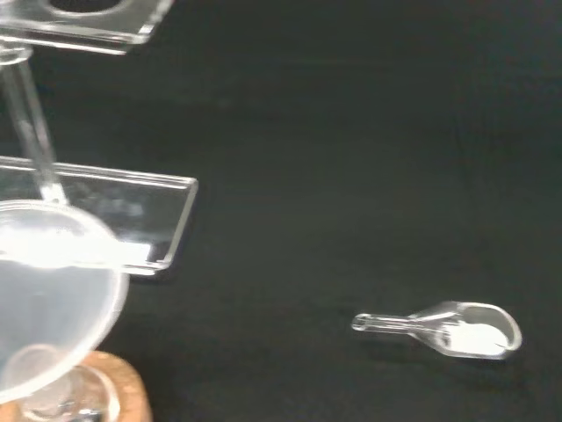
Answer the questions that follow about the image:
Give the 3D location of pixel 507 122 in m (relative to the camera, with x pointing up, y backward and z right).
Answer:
(0.088, -0.532, 0.220)

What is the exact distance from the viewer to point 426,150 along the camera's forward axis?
49.7cm

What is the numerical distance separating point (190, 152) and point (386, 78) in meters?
0.233

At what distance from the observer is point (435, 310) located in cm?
37.3

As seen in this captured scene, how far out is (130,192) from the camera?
0.442 m

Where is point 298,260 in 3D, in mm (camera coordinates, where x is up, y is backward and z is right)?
(-37, -404, 11)

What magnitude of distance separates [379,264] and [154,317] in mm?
168

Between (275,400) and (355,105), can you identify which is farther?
(355,105)

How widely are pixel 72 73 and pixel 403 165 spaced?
0.348 m

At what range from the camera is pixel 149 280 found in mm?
385

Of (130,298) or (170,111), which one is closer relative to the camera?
(130,298)

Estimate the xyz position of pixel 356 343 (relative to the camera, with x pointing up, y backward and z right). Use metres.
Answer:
(-0.088, -0.359, 0.048)

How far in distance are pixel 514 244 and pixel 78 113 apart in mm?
402

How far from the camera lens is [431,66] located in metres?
0.595

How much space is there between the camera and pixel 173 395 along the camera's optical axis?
0.328 metres

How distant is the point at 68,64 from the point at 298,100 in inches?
9.62

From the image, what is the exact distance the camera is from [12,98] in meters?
0.331

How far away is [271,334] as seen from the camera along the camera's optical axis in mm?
360

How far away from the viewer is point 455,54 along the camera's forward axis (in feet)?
2.018

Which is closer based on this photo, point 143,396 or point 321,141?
point 143,396

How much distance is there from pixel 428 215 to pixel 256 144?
166 mm
